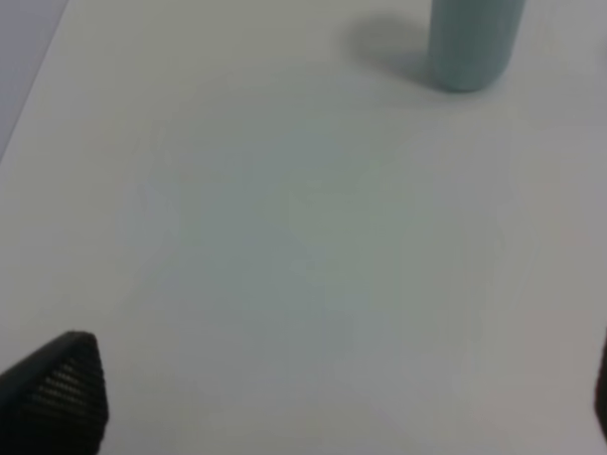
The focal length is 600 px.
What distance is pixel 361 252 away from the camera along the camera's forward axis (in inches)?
15.06

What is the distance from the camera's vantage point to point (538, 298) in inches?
13.82

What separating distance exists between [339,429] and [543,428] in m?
0.102

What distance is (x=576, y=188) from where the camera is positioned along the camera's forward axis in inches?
15.71

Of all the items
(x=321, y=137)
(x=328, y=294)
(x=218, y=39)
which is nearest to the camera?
(x=328, y=294)

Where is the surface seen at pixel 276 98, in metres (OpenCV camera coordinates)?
(-0.021, -0.103, 0.483)

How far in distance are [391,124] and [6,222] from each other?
0.932 feet

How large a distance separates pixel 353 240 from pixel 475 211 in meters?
0.083

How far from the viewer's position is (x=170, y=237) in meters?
0.404

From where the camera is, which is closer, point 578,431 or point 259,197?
point 578,431

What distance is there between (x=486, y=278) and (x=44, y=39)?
1.428 ft

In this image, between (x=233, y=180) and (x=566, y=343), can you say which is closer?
(x=566, y=343)

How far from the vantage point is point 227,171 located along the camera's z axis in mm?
438

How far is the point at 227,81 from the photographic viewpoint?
0.502 metres

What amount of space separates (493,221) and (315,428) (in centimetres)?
17.4

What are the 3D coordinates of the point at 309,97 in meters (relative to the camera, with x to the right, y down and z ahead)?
(0.005, -0.103, 0.480)

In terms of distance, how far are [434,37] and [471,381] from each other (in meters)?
0.252

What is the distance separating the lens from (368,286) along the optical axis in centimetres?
36.6

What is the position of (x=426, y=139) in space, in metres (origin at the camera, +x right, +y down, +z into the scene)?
(0.090, -0.064, 0.440)

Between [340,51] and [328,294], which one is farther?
[340,51]

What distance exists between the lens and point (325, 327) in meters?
0.351

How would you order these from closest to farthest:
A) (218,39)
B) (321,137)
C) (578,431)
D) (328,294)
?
(578,431) → (328,294) → (321,137) → (218,39)

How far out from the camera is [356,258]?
1.245 feet
